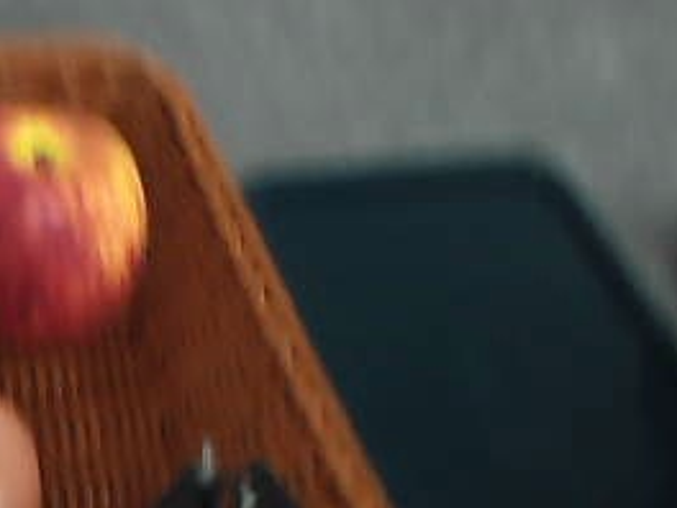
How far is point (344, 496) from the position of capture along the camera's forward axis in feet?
1.079

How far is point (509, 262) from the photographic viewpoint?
0.497 meters

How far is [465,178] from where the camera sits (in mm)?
522

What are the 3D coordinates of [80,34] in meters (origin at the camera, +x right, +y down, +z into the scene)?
(-0.115, -0.098, 0.511)

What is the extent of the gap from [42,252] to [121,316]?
0.233 ft

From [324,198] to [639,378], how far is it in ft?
0.473

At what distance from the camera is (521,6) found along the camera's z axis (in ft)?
2.071

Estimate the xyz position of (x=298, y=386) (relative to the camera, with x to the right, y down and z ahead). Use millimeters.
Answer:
(-12, 39, 348)

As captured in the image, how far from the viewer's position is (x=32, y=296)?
1.143 ft

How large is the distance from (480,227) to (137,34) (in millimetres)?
177

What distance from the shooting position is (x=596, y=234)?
1.716 ft

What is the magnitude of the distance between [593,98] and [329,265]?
0.663ft

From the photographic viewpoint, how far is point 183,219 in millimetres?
395

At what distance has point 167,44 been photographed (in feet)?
1.722

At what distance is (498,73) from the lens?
0.585 m

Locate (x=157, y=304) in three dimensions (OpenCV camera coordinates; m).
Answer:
(-0.062, 0.017, 0.397)
